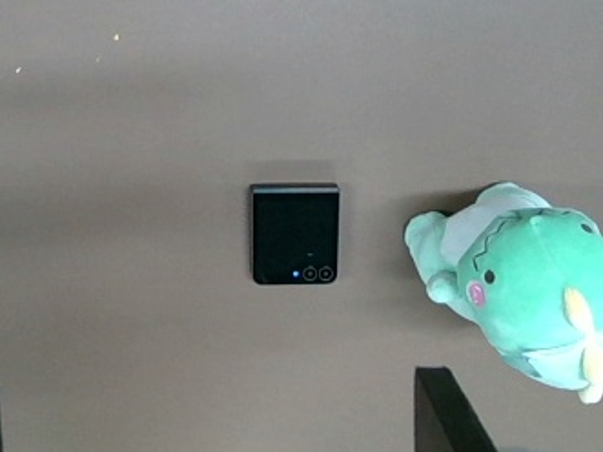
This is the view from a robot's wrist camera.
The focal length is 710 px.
To grasp the plush toy, the jaws have to slide right.
Measured along the approach axis, the fingertips are short of the small black phone by 40.4 cm.
I need to move sideways to line up with the small black phone, and the move is 4.7 cm right.
Projected onto the approach axis, the distance from the fingertips to the plush toy comes to 24.3 cm.
